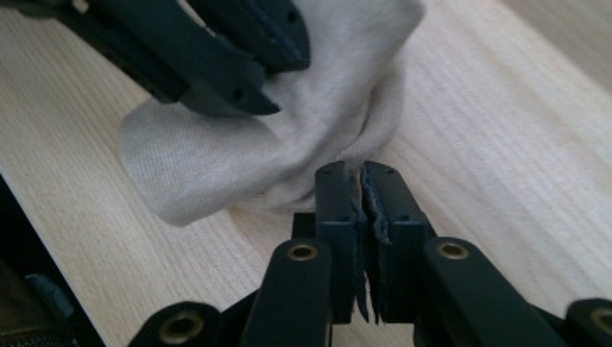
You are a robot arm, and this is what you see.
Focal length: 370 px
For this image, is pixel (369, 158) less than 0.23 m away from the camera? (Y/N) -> Y
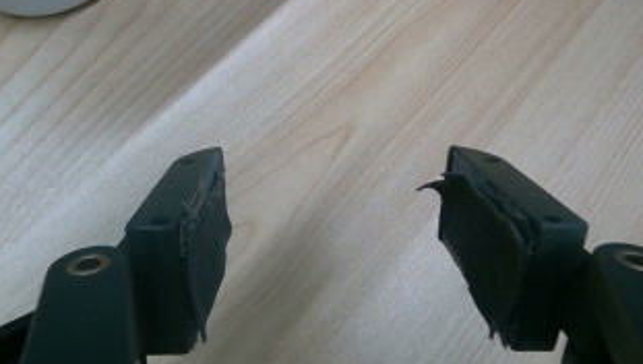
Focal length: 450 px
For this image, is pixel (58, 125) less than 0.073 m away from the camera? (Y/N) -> N
